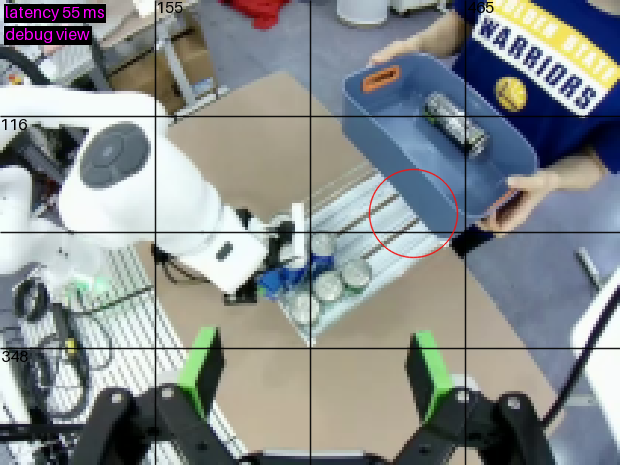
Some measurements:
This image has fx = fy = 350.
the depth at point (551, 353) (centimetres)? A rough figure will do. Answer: Roughly 150 cm.
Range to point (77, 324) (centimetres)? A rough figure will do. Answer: Depth: 82 cm.
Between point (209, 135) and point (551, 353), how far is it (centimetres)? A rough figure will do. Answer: Approximately 191 cm.
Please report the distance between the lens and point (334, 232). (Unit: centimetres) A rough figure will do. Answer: 75 cm or so.
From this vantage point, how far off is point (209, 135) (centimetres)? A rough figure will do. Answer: Estimated at 87 cm.
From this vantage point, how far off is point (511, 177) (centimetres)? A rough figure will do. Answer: It's about 41 cm away.
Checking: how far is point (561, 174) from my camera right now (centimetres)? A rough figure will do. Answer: 47 cm from the camera.
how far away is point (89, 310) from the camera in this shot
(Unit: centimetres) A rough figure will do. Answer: It's 83 cm away.
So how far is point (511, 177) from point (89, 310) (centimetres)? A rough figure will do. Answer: About 102 cm apart.
